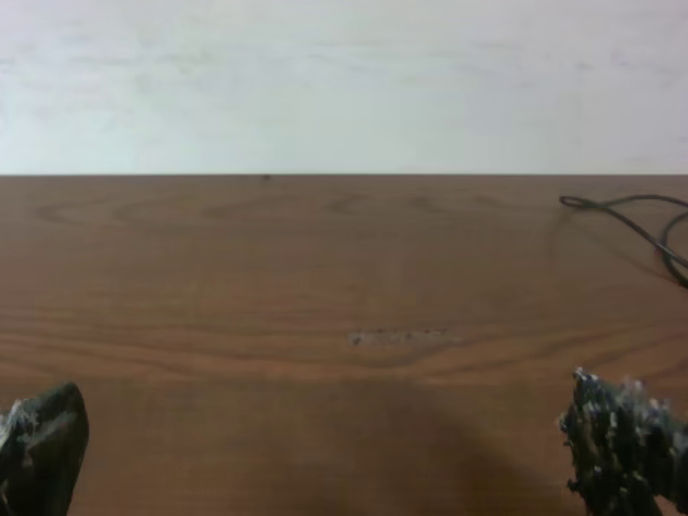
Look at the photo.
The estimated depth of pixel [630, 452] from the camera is 75 millimeters.
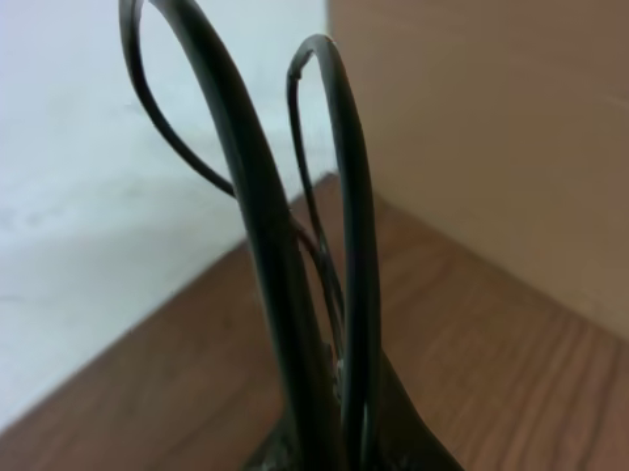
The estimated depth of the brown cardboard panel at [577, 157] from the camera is 245 millimeters.
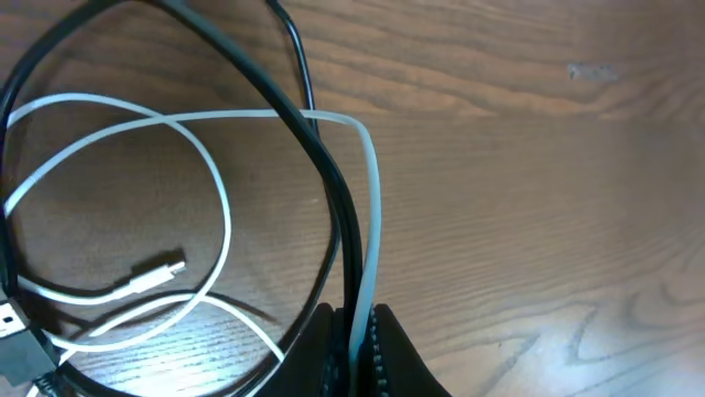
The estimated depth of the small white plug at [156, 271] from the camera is 169 millimeters.
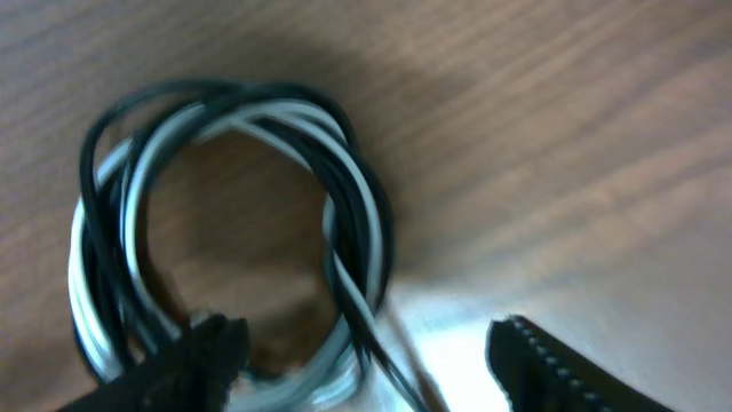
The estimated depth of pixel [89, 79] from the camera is 143 millimeters.
